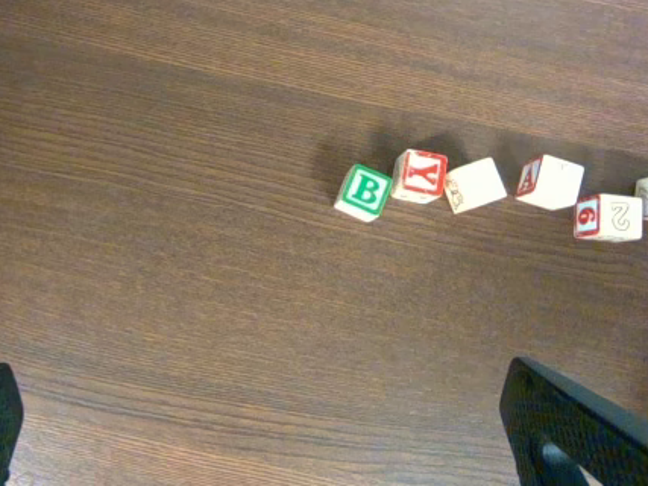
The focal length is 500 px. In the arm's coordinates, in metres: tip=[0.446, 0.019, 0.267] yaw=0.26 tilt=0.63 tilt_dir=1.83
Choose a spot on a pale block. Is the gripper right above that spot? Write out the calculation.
Pale block: at (474, 184)
Going straight down, the gripper lands at: (261, 323)
Gap right in the picture ≈ 0.151 m
Gap up in the picture ≈ 0.100 m
Picture right, in the arm's axes = (cos(yaw), sin(yaw)) = (cos(0.26), sin(0.26)) = (0.966, 0.257)
Picture up, in the arm's axes = (-sin(yaw), cos(yaw)) = (-0.257, 0.966)
Move = gap right × picture right + gap up × picture up = 0.151 × (0.966, 0.257) + 0.100 × (-0.257, 0.966) = (0.120, 0.135) m
Goal = tip + move = (0.446, 0.019) + (0.120, 0.135) = (0.566, 0.154) m
Length of the move = √(0.120² + 0.135²) = 0.181 m
Lined up (within 0.02 m)? 0.181 ≥ 0.02, so no
